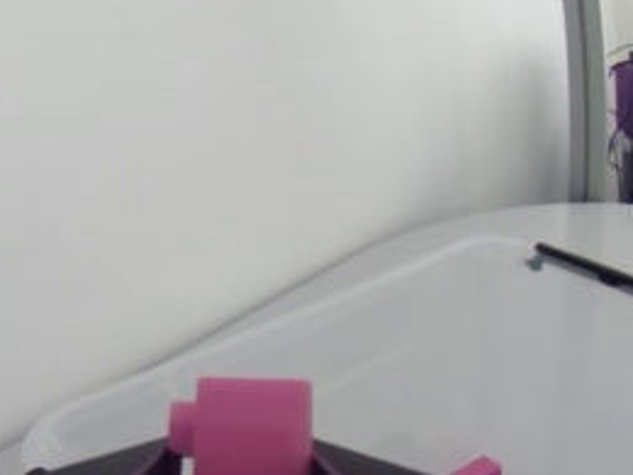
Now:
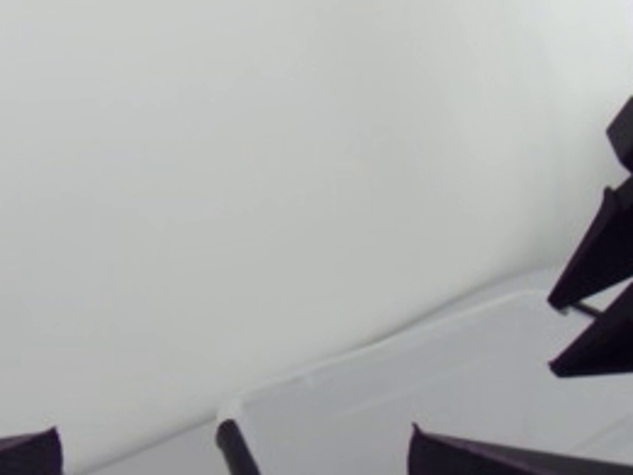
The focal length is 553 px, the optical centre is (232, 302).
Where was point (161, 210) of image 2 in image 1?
out of view
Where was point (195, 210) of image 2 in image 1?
[20, 152]
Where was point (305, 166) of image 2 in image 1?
[162, 95]
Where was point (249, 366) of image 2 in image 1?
[99, 350]
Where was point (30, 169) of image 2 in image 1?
out of view
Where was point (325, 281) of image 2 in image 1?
[189, 239]
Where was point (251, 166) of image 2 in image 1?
[93, 94]
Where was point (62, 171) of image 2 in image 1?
out of view
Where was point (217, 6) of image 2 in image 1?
out of view
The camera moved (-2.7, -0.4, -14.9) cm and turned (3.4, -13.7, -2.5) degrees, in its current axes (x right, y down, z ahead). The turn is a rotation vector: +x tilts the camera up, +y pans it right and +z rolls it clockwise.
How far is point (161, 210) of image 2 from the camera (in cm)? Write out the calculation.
Same point in image 1: out of view, so can't triangulate
Depth by eye ≈ 62.4 cm
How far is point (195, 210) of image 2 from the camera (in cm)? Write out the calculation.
Same point in image 1: (20, 152)
Lens distortion: too large to triangulate
Depth by eye ≈ 64.1 cm
